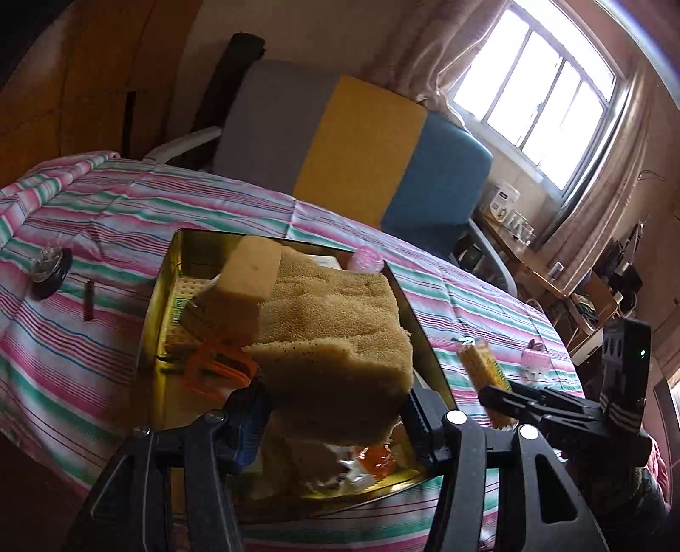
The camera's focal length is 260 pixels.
Camera-to-point at (x=405, y=263) range?
Its depth is about 480 mm.
How far is the point at (x=491, y=280) from me, looking through this camera?
It's roughly 1340 mm from the lens.
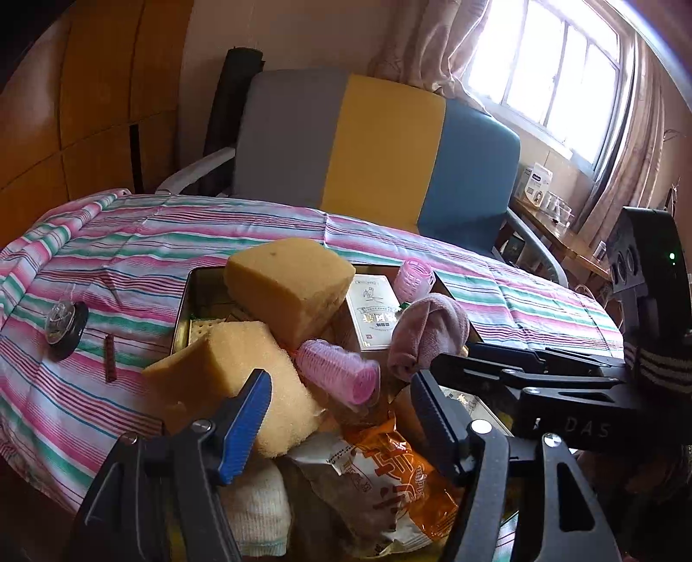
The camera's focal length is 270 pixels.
Camera-to-point at (x=356, y=419) range?
Its depth is about 164 mm.
How far is the point at (x=395, y=129) from me, looking through this camera?
It's roughly 778 mm from the lens.
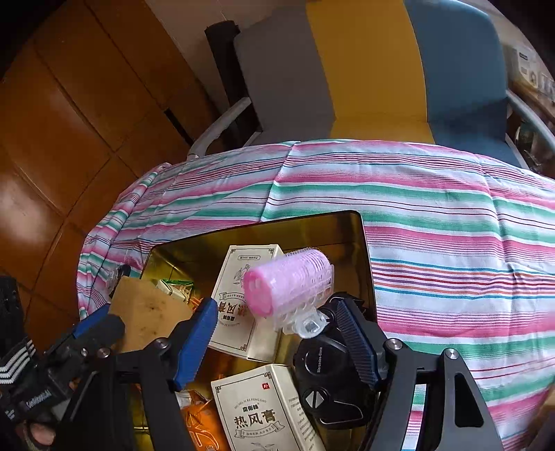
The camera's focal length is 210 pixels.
Camera-to-point at (x=394, y=300) range?
Its depth is about 169 mm.
How far is the point at (x=429, y=235) from me, looking through this camera?
It's roughly 184 mm from the lens.
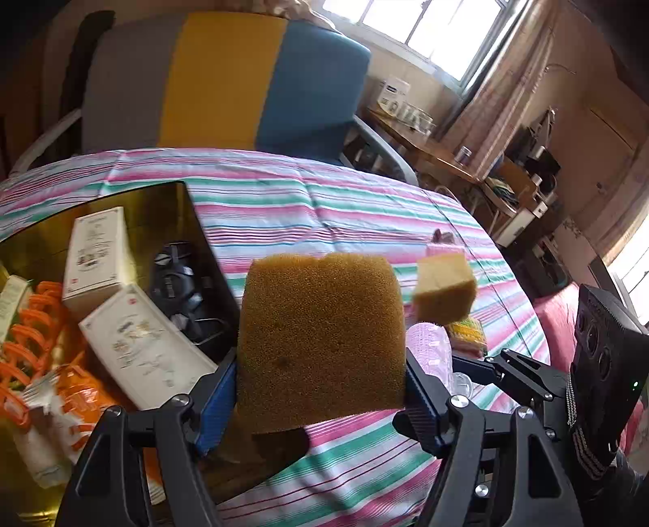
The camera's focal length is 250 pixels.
Camera-to-point at (x=488, y=219) range?
Its depth is about 1609 mm.
How far is the point at (x=394, y=263) from me, looking through this camera?
It's roughly 345 mm from the lens.
